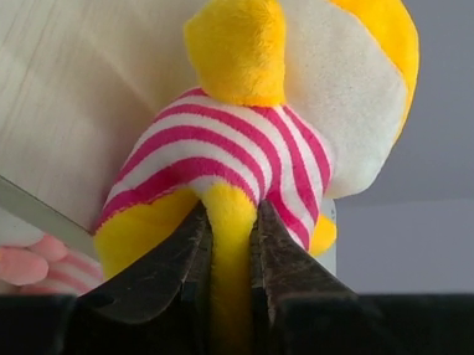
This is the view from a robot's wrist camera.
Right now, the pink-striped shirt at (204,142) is 1.1 in from the gripper tips.
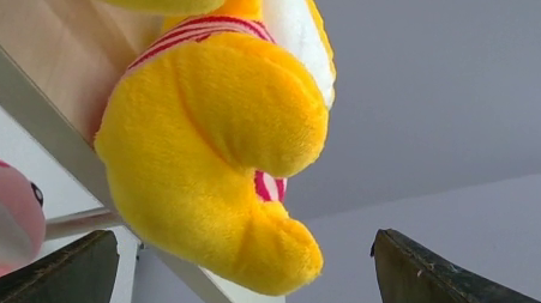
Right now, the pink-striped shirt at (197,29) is 2.9 in from the gripper tips.
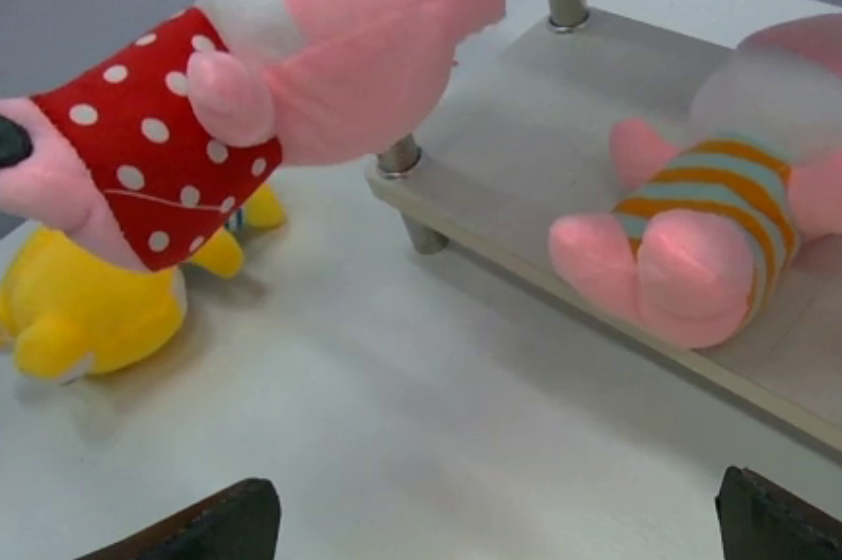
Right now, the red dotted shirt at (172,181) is 7.2 in from the gripper tips.
